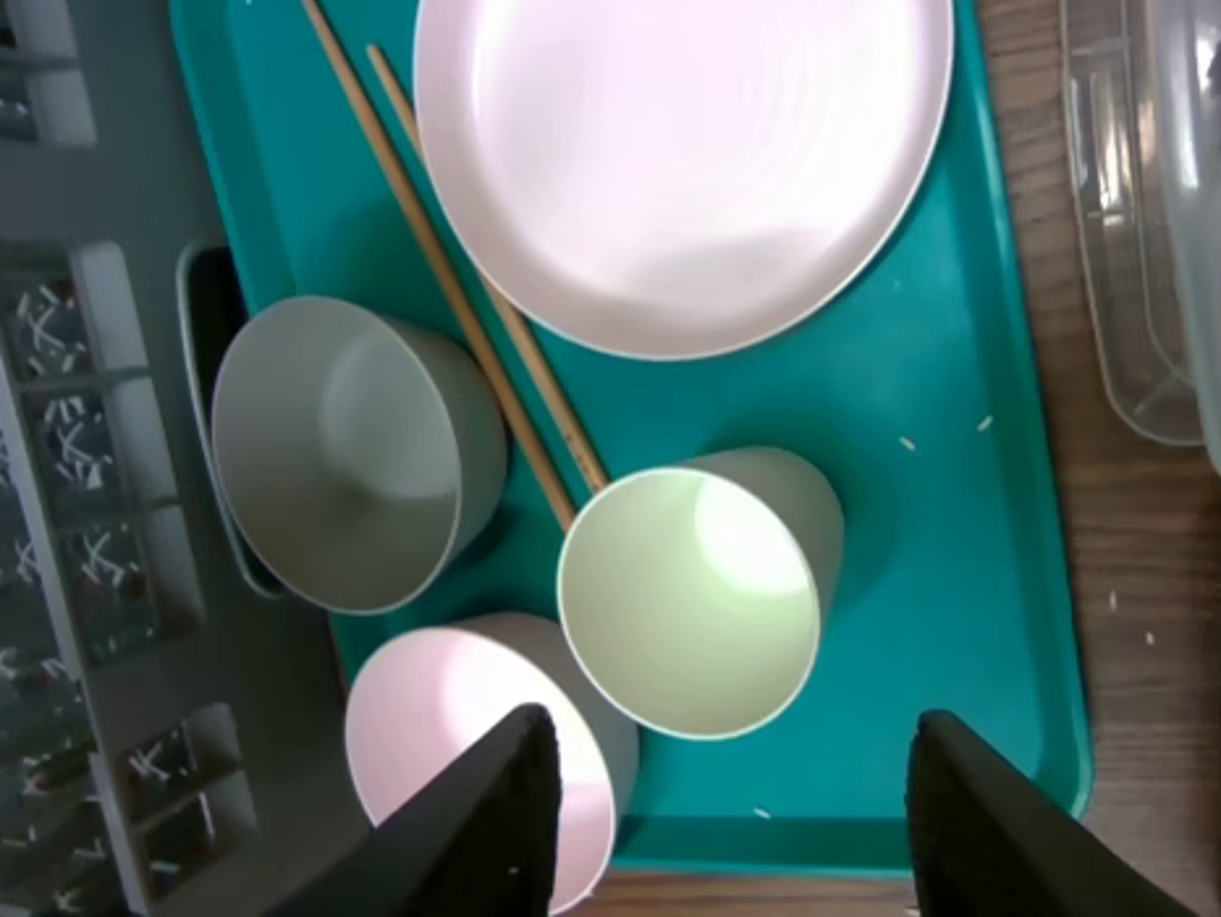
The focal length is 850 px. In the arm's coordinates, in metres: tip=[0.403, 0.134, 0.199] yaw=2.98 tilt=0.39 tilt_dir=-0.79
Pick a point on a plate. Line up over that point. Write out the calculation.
Plate: at (679, 121)
Spot straight below the gripper: (926, 431)
Gap right in the image ≈ -0.087 m
Gap up in the image ≈ 0.102 m
Image right, in the arm's axes = (cos(yaw), sin(yaw)) = (cos(2.98), sin(2.98)) = (-0.987, 0.161)
Image up, in the arm's axes = (-sin(yaw), cos(yaw)) = (-0.161, -0.987)
Move = gap right · image right + gap up · image up = -0.087 · (-0.987, 0.161) + 0.102 · (-0.161, -0.987) = (0.069, -0.115) m
Goal = tip + move = (0.403, 0.134) + (0.069, -0.115) = (0.472, 0.019) m
Length of the move = √(0.069² + (-0.115)²) = 0.134 m
Lined up before the move (within 0.02 m)? 0.134 ≥ 0.02, so no
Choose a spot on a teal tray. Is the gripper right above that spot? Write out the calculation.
Teal tray: at (907, 362)
Spot straight below the gripper: (926, 431)
Gap right in the image ≈ -0.007 m
Gap up in the image ≈ 0.023 m
Image right, in the arm's axes = (cos(yaw), sin(yaw)) = (cos(2.98), sin(2.98)) = (-0.987, 0.161)
Image up, in the arm's axes = (-sin(yaw), cos(yaw)) = (-0.161, -0.987)
Move = gap right · image right + gap up · image up = -0.007 · (-0.987, 0.161) + 0.023 · (-0.161, -0.987) = (0.003, -0.024) m
Goal = tip + move = (0.403, 0.134) + (0.003, -0.024) = (0.406, 0.110) m
Length of the move = √(0.003² + (-0.024)²) = 0.024 m
Lined up (within 0.02 m)? 0.024 ≥ 0.02, so no
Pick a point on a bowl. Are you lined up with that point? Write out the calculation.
Bowl: at (360, 457)
Spot straight below the gripper: (926, 431)
Gap right in the image ≈ -0.239 m
Gap up in the image ≈ -0.028 m
Image right, in the arm's axes = (cos(yaw), sin(yaw)) = (cos(2.98), sin(2.98)) = (-0.987, 0.161)
Image up, in the arm's axes = (-sin(yaw), cos(yaw)) = (-0.161, -0.987)
Move = gap right · image right + gap up · image up = -0.239 · (-0.987, 0.161) + (-0.028) · (-0.161, -0.987) = (0.240, -0.011) m
Goal = tip + move = (0.403, 0.134) + (0.240, -0.011) = (0.643, 0.123) m
Length of the move = √(0.240² + (-0.011)²) = 0.240 m
Lined up (within 0.02 m)? 0.240 ≥ 0.02, so no
